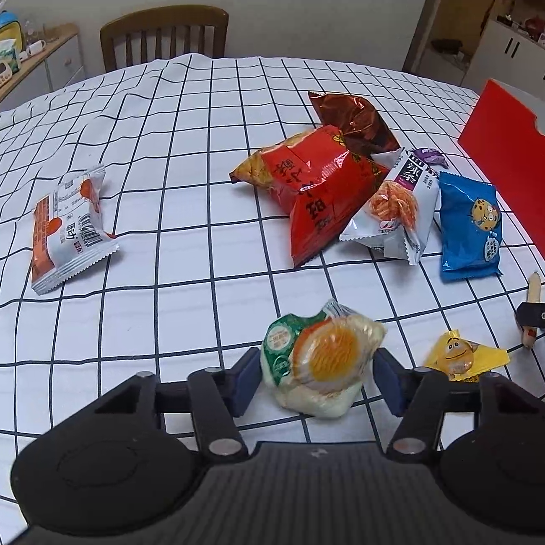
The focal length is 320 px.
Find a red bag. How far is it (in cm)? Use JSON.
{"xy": [322, 184], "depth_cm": 18.3}
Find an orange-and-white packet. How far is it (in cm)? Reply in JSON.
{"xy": [70, 239], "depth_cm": 15.3}
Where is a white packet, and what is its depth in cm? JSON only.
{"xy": [394, 222], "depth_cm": 19.2}
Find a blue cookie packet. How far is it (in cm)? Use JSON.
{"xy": [471, 218], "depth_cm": 20.8}
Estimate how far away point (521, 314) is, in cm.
19.8
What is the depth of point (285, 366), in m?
0.135
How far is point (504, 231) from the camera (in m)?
0.273
